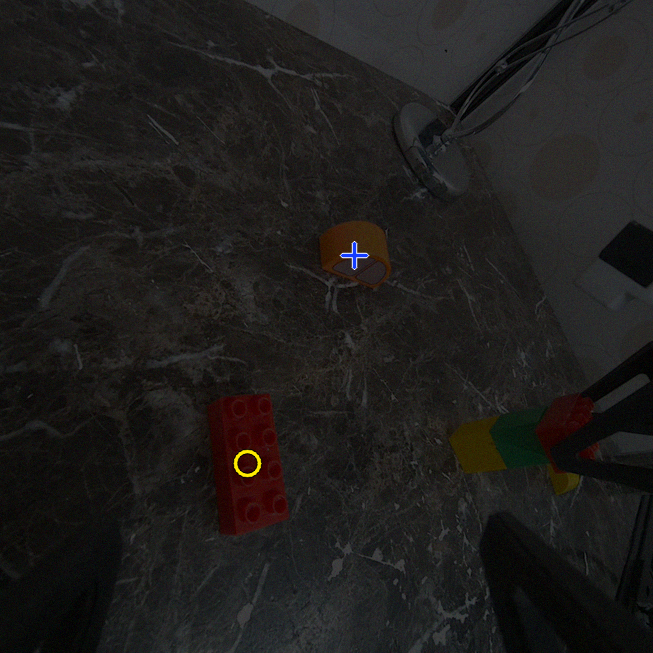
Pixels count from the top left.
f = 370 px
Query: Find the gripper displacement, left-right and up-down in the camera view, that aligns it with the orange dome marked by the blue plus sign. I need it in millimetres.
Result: right by 45 and up by 3
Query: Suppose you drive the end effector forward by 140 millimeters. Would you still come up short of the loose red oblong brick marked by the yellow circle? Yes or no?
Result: no
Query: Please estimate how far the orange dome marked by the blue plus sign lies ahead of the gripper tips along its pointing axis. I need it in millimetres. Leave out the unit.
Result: 226
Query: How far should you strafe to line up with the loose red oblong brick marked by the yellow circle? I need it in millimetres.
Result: left by 27
